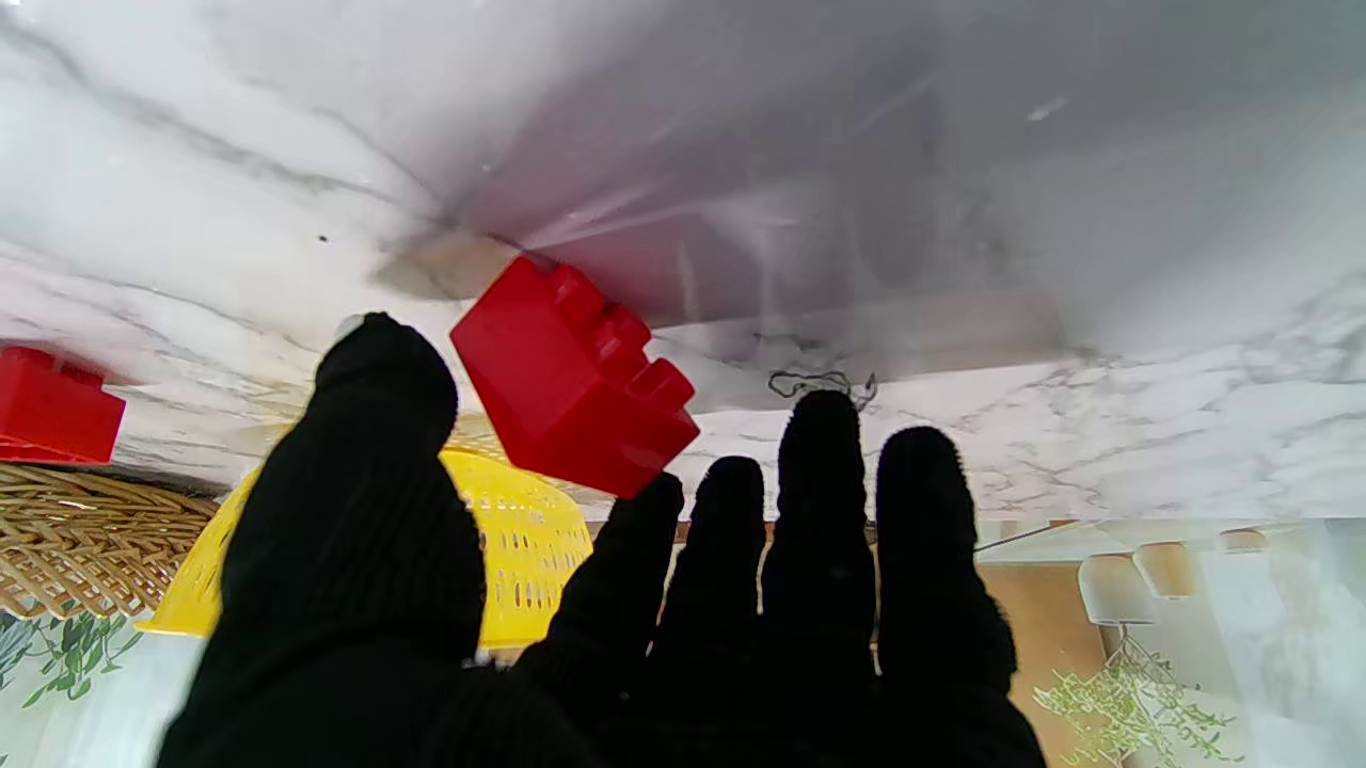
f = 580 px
depth to the wicker basket located at 97,531 - 11.4 in
depth to the yellow basket located at 534,531 - 9.0 in
depth to the red block located at 590,419 - 3.5 in
required jaw opening for the red block located at 590,419 - 1.7 in
